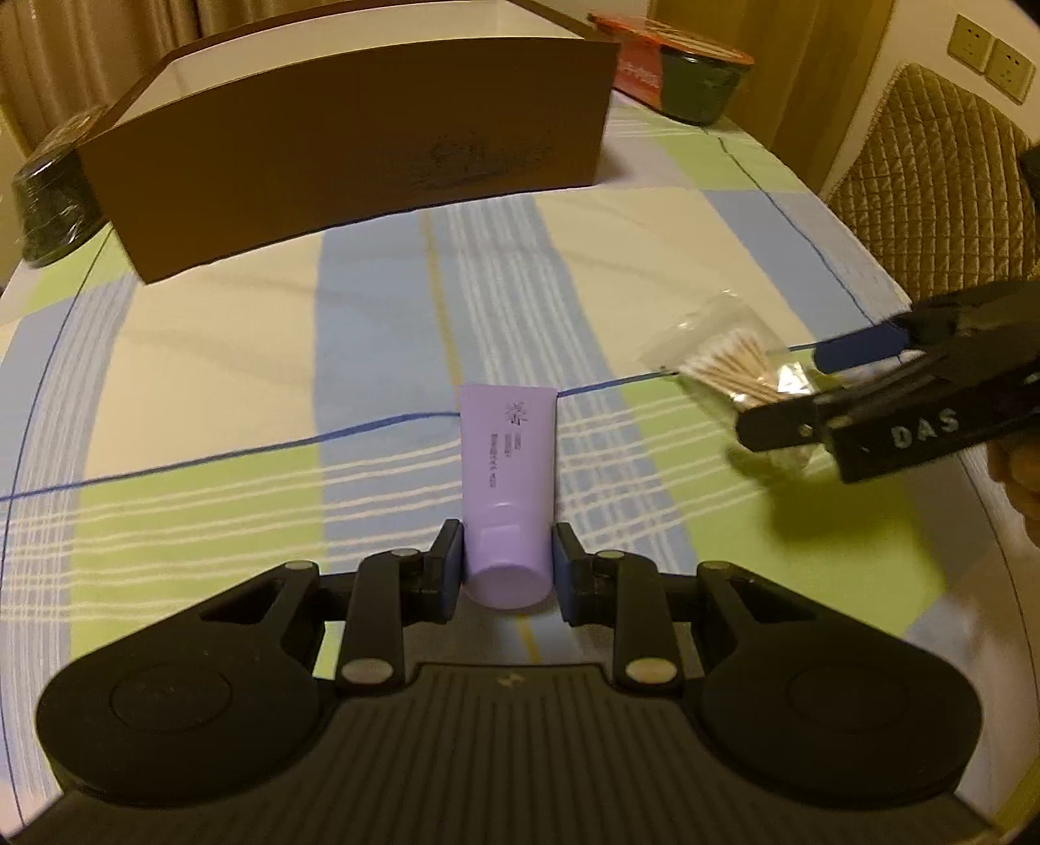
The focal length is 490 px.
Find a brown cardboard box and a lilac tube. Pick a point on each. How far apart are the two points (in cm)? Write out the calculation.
Brown cardboard box: pixel (272, 130), depth ≈ 20.9 cm
Lilac tube: pixel (507, 424), depth ≈ 16.9 cm
Difference across the image ≈ 20.5 cm
Depth difference = 20.9 − 16.9 = 4.0 cm
Total distance = √(difference across the image² + depth difference²) = √(20.5² + 4.0²) = 20.9 cm
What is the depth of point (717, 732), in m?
0.05
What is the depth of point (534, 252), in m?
0.27
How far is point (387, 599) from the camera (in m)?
0.08
